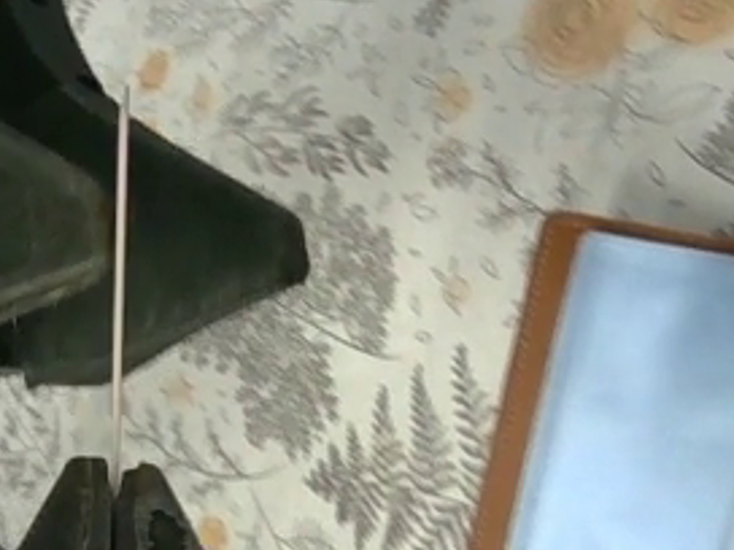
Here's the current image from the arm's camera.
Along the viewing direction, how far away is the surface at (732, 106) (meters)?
Its depth is about 0.345 meters.

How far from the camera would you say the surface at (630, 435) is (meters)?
Somewhere near 0.326 meters.

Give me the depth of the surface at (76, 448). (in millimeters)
566 millimeters, roughly.

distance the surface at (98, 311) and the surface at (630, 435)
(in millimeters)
Somewhere around 161 millimeters.

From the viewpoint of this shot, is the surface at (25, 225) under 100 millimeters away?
No.

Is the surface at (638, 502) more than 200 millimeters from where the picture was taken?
Yes.

